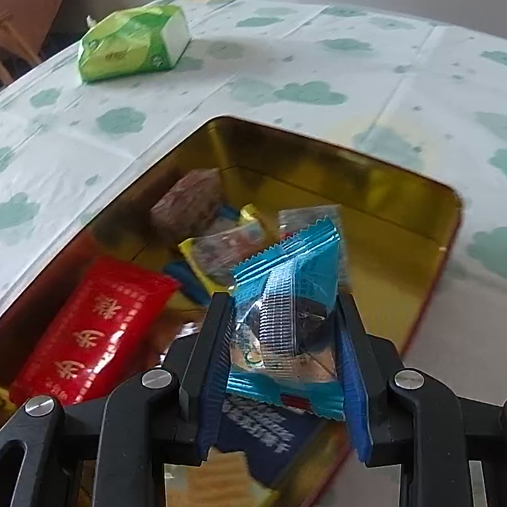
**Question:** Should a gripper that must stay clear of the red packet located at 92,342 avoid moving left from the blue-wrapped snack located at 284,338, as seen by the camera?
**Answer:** yes

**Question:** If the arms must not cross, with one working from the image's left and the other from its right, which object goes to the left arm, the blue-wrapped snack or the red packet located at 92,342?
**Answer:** the red packet

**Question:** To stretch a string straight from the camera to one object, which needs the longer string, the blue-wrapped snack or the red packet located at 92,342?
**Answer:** the red packet

